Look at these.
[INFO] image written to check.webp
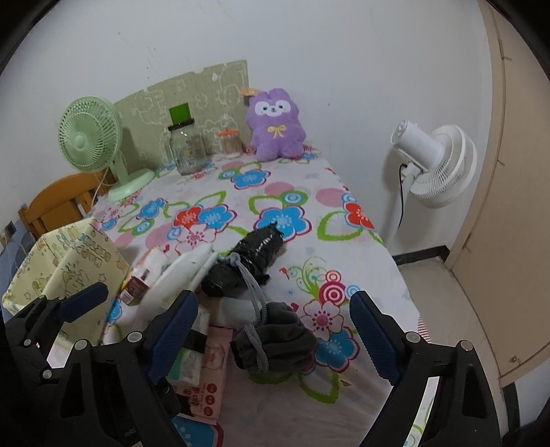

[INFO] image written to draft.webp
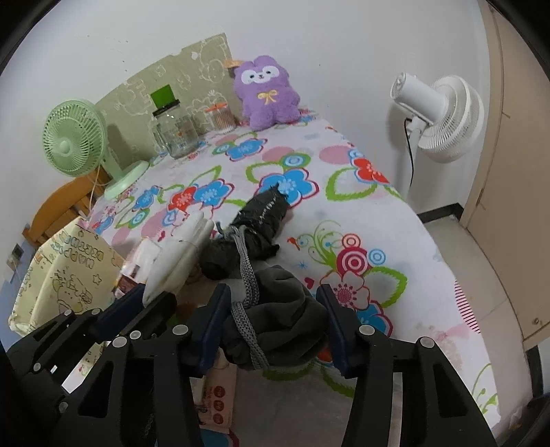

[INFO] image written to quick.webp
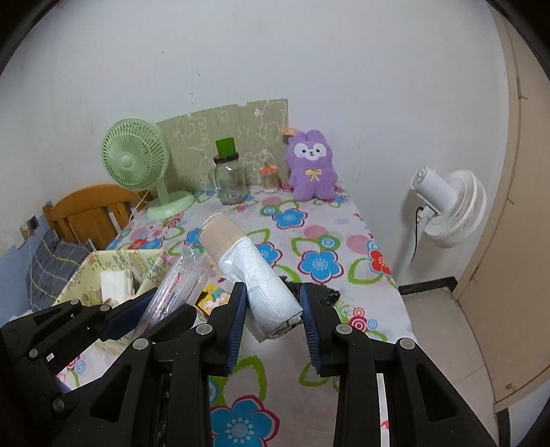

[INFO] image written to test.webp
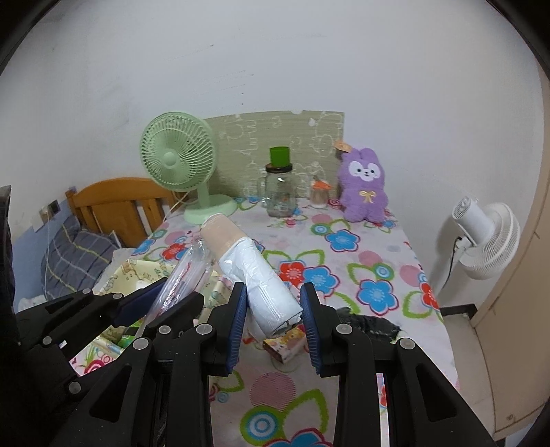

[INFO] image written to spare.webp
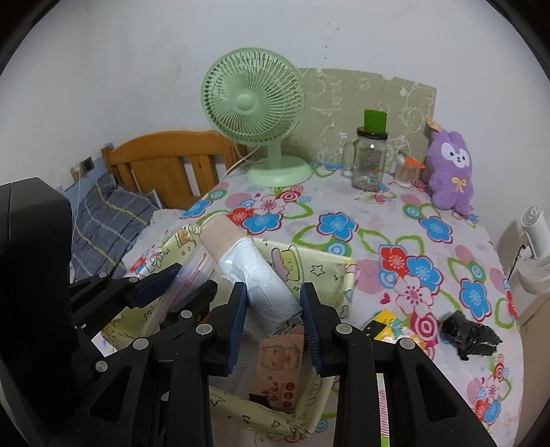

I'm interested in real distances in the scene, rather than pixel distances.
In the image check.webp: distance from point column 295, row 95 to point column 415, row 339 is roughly 64 cm
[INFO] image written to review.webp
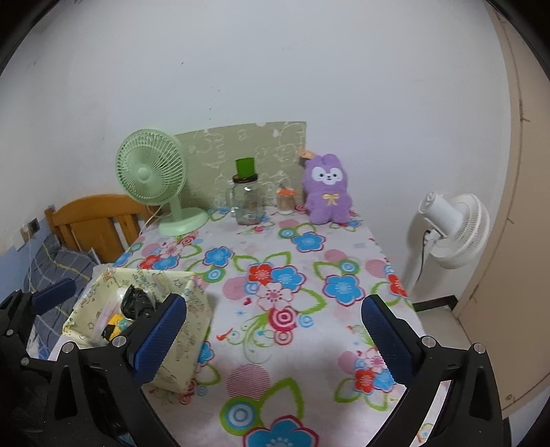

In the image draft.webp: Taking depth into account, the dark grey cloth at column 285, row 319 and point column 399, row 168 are 84 cm apart.
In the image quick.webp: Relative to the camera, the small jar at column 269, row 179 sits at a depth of 62 cm.
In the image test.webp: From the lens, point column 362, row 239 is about 47 cm away.
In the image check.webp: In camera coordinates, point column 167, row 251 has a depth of 28 cm.
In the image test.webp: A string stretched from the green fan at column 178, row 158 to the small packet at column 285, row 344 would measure 44 cm.
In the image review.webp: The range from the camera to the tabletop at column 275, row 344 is 28 cm.
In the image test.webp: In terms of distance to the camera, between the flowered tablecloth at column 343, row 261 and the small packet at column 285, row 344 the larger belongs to the flowered tablecloth.
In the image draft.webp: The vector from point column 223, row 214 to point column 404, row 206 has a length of 21 cm.
